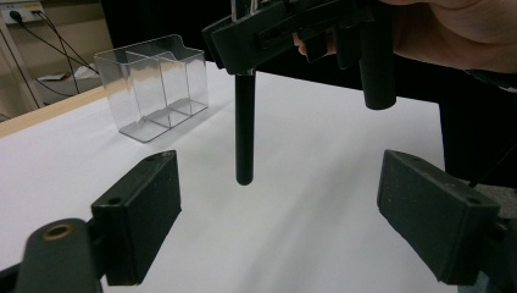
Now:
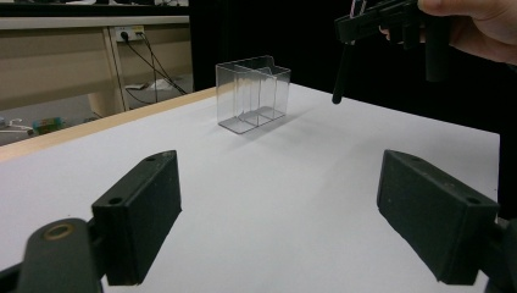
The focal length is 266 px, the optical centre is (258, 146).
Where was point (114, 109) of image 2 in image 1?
[24, 108]
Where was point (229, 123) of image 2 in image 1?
[132, 130]
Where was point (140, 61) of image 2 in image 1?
[46, 47]
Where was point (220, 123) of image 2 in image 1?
[120, 131]
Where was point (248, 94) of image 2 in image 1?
[148, 90]
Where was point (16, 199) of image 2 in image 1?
out of view
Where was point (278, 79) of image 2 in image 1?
[188, 66]
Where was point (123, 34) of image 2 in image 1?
[14, 14]
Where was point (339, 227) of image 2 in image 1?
[271, 269]
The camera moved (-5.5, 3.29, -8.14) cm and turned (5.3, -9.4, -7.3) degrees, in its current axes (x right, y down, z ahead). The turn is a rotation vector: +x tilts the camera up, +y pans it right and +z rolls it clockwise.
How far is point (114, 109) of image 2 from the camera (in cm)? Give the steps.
Same point in image 1: (24, 108)
Lens distortion: small
Corrected for the turn = (24, 108) rotated by (-5.3, 9.4, 7.3) degrees = (98, 113)
Disparity in x = 98 − 114 = -16 px
Pixels from centre = 98 − 258 = -160 px
Depth = (focal length × move right − pixels from centre × move ahead) ÷ disparity = (266 × (-5.5) − (-160) × (-8.14)) ÷ (-16) = (-1463 − 1302.4) ÷ (-16) = -2765.4 ÷ (-16) = 172.8 cm
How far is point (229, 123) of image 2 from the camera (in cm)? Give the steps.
Same point in image 1: (132, 130)
Lens distortion: small
Corrected for the turn = (132, 130) rotated by (-5.3, 9.4, 7.3) degrees = (184, 143)
Disparity in x = 184 − 229 = -45 px
Pixels from centre = 184 − 258 = -74 px
Depth = (focal length × move right − pixels from centre × move ahead) ÷ disparity = (266 × (-5.5) − (-74) × (-8.14)) ÷ (-45) = (-1463 − 602.36) ÷ (-45) = -2065.36 ÷ (-45) = 45.9 cm
